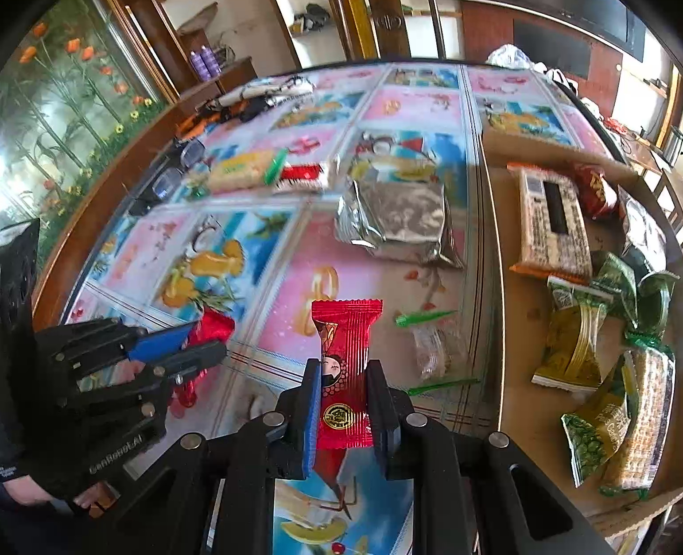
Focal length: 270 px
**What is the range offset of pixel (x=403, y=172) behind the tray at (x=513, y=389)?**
Approximately 0.115 m.

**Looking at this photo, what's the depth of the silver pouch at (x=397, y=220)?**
Approximately 0.180 m.

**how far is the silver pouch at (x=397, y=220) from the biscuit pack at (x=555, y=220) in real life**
Approximately 0.120 m.

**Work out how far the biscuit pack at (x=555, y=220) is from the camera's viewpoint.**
Approximately 0.149 m.

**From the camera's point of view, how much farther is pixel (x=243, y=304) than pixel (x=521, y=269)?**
Approximately 0.058 m.

